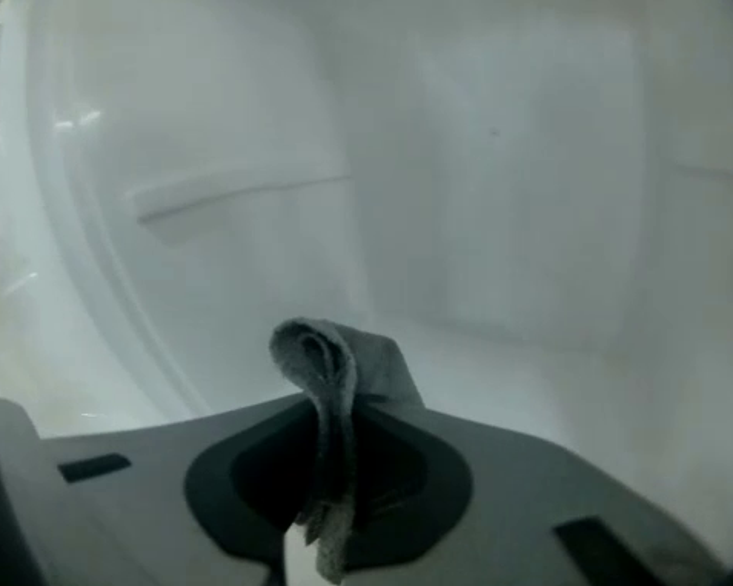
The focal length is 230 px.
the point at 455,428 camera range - 6.9cm
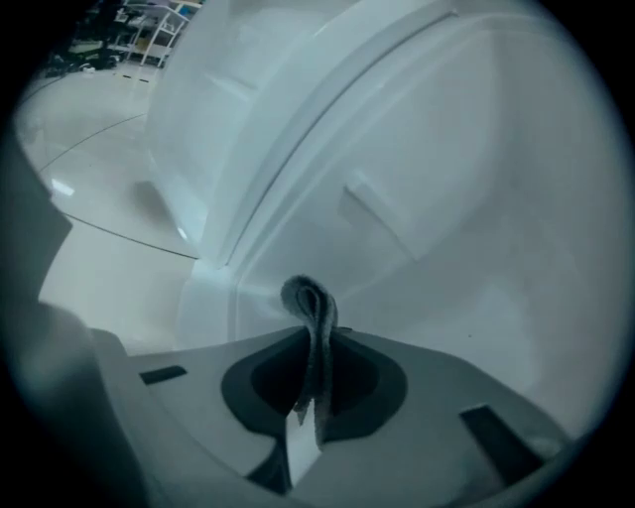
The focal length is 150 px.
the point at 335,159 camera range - 9.5cm
